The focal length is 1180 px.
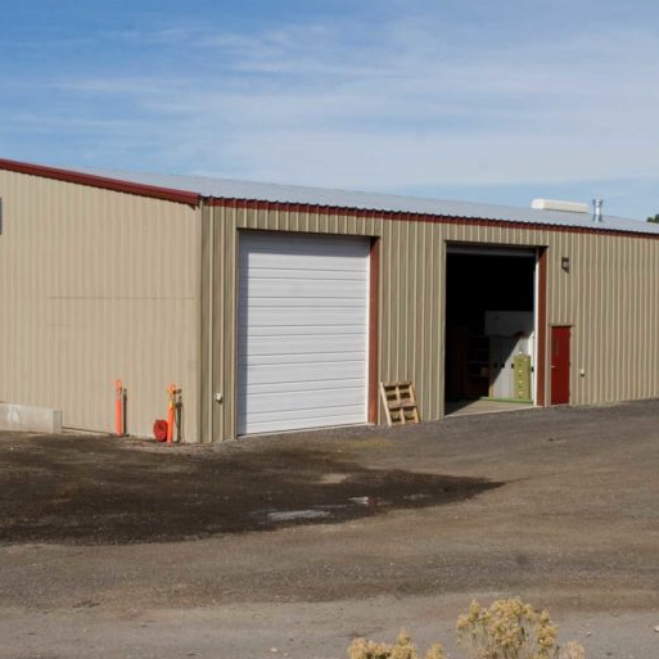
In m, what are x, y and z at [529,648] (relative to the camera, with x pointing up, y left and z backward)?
(-1.68, -1.06, -6.25)

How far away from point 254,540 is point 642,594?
419 cm

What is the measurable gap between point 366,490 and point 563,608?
22.2ft

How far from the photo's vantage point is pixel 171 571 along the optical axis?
35.0 feet

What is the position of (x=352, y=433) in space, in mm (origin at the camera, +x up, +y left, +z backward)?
(-1944, -432, -22049)

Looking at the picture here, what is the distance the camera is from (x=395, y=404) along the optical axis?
23.4 meters

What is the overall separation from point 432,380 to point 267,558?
1336 cm

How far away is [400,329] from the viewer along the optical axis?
2358cm

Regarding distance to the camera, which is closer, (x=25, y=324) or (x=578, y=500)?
(x=578, y=500)

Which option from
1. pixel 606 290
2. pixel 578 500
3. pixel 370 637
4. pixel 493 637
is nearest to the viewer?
pixel 493 637

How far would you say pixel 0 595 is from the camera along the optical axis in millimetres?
9881

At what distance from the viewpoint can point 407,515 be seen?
13.6 meters

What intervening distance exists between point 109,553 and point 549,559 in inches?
167

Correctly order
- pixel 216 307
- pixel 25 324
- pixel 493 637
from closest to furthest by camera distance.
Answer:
pixel 493 637 < pixel 216 307 < pixel 25 324

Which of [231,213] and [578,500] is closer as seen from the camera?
[578,500]

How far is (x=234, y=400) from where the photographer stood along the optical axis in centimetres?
2063

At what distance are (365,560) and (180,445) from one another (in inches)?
378

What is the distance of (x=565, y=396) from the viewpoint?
2748 cm

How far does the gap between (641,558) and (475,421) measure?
1290 cm

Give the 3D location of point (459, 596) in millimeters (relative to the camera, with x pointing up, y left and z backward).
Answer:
(-2143, -1041, -9493)

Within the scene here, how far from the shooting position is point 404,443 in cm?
2065

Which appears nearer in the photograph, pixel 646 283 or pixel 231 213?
pixel 231 213

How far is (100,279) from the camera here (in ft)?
72.6
